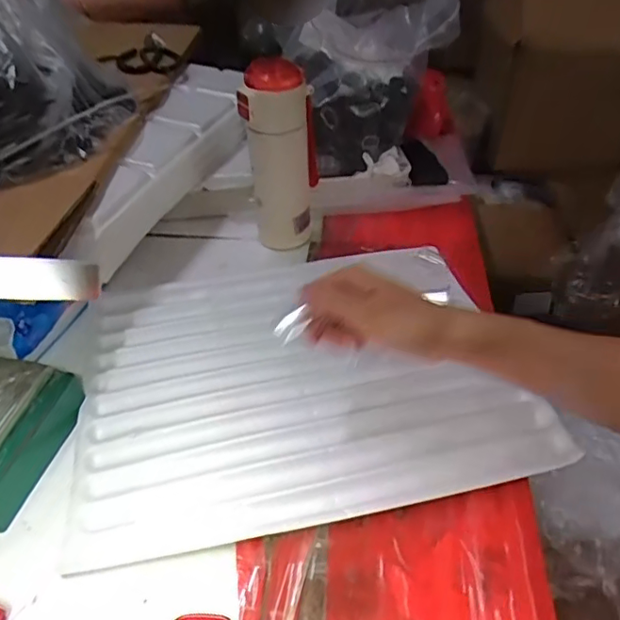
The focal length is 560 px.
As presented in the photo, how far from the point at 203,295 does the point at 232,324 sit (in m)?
0.069

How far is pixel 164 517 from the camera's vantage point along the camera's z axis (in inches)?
16.15

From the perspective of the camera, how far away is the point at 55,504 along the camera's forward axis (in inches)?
16.74

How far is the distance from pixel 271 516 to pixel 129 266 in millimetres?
352

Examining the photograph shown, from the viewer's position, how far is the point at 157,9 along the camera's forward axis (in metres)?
1.211

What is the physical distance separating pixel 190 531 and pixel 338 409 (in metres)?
0.154

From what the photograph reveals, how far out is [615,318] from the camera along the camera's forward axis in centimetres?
109.7

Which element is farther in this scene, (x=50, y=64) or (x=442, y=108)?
(x=442, y=108)

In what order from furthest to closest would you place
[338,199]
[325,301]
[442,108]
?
[442,108], [338,199], [325,301]

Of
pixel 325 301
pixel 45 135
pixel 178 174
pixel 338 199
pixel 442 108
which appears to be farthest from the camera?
pixel 442 108

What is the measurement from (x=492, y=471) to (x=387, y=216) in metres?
0.372

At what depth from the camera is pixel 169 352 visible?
1.780 feet

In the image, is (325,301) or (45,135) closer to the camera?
(325,301)

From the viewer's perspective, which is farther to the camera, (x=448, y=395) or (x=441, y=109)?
(x=441, y=109)

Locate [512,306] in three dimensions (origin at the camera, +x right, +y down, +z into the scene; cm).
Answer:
(46.5, -0.8, 128.0)

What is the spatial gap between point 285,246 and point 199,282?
0.116m

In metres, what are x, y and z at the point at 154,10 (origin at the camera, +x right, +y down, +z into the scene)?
(-0.340, -0.652, 1.213)

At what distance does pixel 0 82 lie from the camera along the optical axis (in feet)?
1.640

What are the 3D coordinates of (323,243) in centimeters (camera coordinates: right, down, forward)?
(1.7, -8.5, 70.9)

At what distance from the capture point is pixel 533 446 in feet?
1.446

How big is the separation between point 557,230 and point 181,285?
38.04 inches

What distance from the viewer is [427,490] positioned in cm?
41.9

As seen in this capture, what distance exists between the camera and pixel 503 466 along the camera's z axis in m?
0.431
